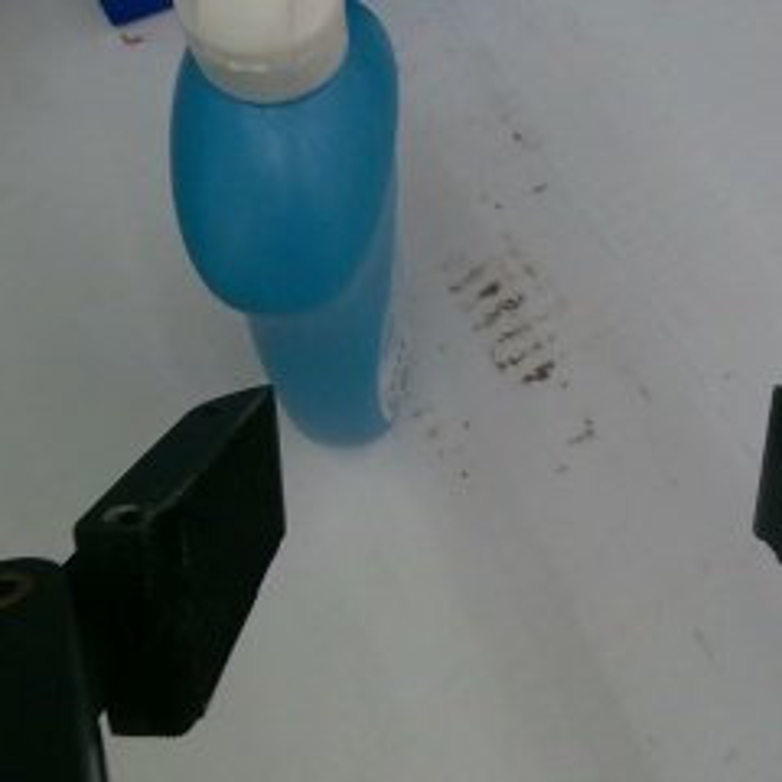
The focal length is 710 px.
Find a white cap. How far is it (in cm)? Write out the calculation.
Position in the image: (265, 43)
Edge pixels: (193, 52), (343, 52)
Span in pixels = 343 − 193 = 150 px
Real span ≈ 2.9 cm
Depth = focal length × real span / span in pixels = 710 × 2.9 / 150 = 13.7 cm
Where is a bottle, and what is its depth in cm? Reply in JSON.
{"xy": [285, 99], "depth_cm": 14.2}
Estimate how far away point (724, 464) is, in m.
0.30
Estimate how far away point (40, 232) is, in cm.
32.7
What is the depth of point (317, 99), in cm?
14.4
